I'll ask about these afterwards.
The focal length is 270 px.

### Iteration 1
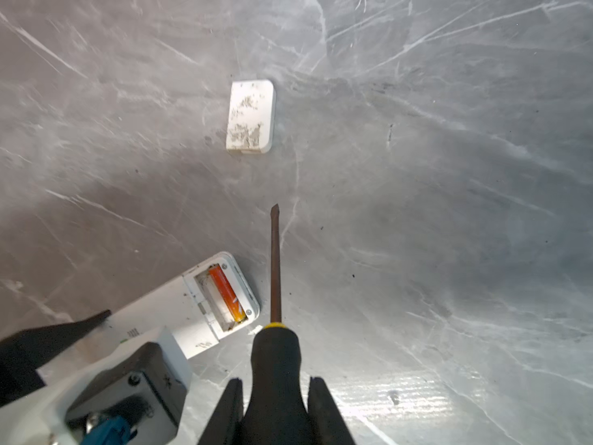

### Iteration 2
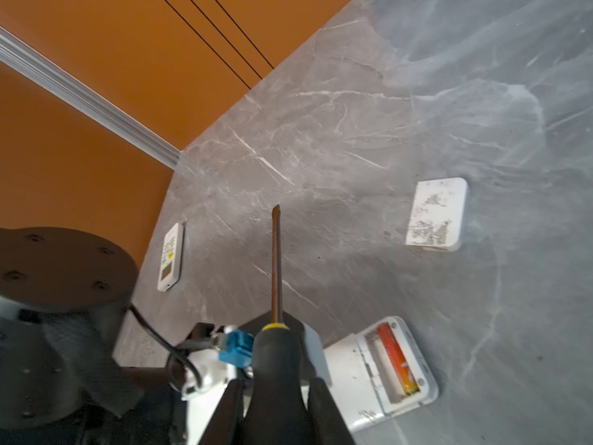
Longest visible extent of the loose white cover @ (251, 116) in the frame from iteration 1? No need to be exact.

Estimated 58 millimeters.

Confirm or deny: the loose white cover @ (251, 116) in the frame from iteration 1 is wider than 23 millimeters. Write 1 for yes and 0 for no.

1

